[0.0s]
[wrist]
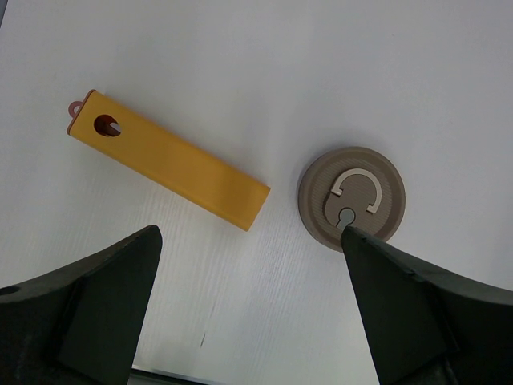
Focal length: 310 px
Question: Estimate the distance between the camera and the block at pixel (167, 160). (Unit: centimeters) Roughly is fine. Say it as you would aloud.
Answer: Thirty centimetres.

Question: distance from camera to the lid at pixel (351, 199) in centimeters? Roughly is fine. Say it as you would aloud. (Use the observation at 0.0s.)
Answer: Thirty-three centimetres.

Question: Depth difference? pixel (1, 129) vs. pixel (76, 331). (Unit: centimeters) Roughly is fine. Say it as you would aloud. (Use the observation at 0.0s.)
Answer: Twenty-three centimetres.

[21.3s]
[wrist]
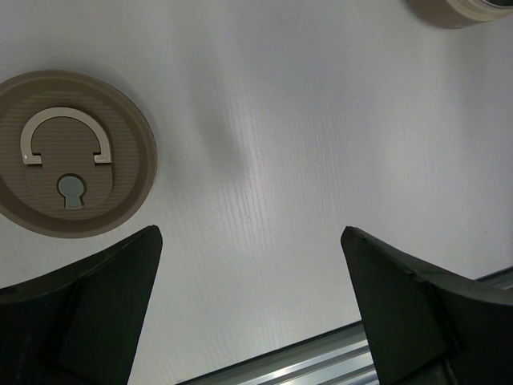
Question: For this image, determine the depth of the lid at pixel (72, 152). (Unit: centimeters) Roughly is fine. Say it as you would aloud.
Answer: Twenty-one centimetres.

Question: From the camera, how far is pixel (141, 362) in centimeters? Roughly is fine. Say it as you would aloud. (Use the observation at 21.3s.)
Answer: Twenty-eight centimetres.

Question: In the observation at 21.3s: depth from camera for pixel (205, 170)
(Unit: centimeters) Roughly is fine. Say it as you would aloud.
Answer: Twenty-five centimetres.

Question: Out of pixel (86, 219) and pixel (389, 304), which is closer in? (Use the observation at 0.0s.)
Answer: Pixel (389, 304).

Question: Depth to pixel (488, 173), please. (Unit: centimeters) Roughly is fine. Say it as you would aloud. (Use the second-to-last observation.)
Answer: Thirty-seven centimetres.

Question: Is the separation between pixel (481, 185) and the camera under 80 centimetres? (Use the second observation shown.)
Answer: Yes.

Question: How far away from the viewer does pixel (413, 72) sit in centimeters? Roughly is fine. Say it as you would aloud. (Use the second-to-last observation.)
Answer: Thirty-six centimetres.

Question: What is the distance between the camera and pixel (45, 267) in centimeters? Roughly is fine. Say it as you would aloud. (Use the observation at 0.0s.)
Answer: Thirty-two centimetres.

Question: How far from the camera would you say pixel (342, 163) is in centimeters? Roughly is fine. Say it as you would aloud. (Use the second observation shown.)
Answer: Twenty-eight centimetres.

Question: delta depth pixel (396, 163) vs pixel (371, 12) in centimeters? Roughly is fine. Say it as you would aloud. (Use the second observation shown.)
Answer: Four centimetres.

